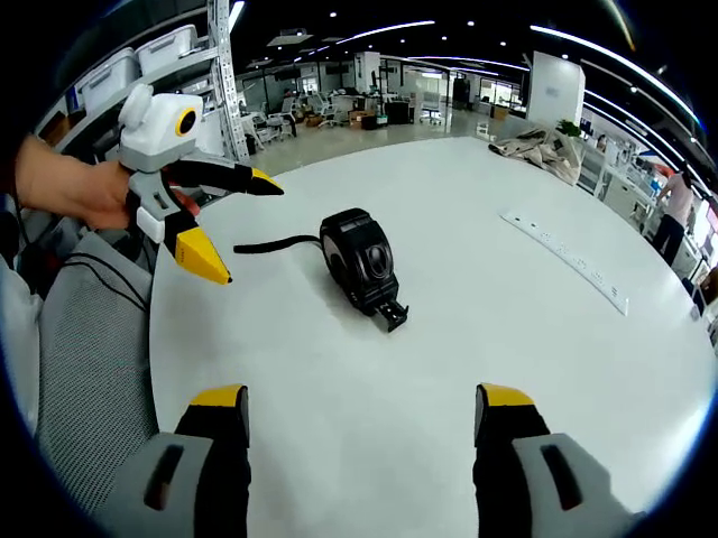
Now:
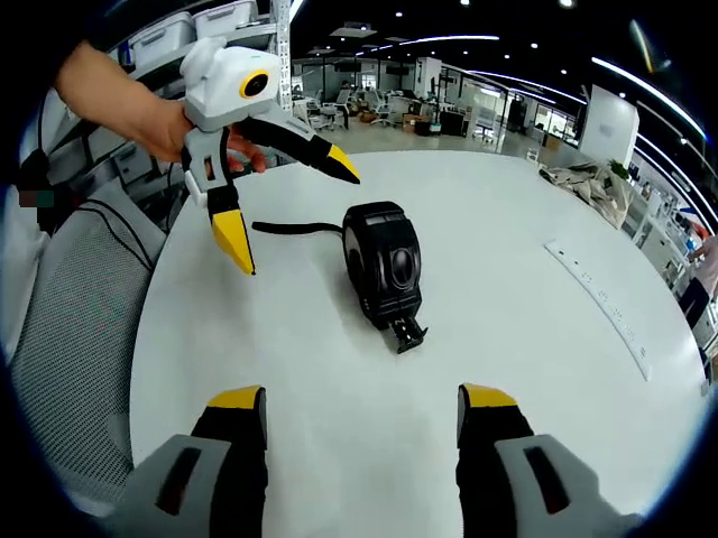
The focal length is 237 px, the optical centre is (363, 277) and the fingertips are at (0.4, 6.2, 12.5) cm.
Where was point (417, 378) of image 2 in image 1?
[409, 349]
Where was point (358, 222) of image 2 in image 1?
[334, 230]
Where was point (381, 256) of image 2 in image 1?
[359, 254]
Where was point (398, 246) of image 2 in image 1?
[371, 244]
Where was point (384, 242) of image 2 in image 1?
[359, 243]
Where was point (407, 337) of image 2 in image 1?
[394, 316]
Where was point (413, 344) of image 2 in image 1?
[400, 322]
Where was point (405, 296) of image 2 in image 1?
[384, 283]
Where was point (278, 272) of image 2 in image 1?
[269, 286]
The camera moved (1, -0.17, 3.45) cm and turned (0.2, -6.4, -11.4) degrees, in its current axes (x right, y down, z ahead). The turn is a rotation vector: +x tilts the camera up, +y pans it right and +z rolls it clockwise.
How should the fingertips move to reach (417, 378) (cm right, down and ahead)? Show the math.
In image 1: (409, 349)
Lens distortion: too large to triangulate
Estimated depth ~ 17.0 cm
Right of the camera ~ 4.3 cm
Down from the camera ~ 7.9 cm
From the fingertips = (right, down, depth) - fingertips = (4.3, 7.9, 17.0) - (0.4, 6.2, 12.5) = (3.9, 1.7, 4.5) cm
Between the fingers? no
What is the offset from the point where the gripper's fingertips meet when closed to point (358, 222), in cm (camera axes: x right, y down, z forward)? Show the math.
In image 1: (334, 230)
Lens distortion: small
Corrected for the turn = (334, 230) rotated by (-0.2, 6.4, 11.4) degrees = (370, 229)
Parallax in x = 370 - 358 = 12 px
Pixels from centre = 370 - 363 = 7 px
Depth = (focal length * move right - pixels from centre * move ahead) / parallax = (237 * 1 - 7 * 3.45) / 12 = (237 - 24.15) / 12 = 212.85 / 12 = 17.7 cm
Right of the camera = (x - centre x) * depth / focal length = (358 - 363) * 17.7 / 237 = -0.4 cm
Down from the camera = (y - centre y) * depth / focal length = (222 - 277) * 17.7 / 237 = -4.1 cm
From the fingertips = (right, down, depth) - fingertips = (-0.4, -4.1, 17.7) - (0.4, 6.2, 12.5) = (-0.8, -10.3, 5.2) cm
Between the fingers? no
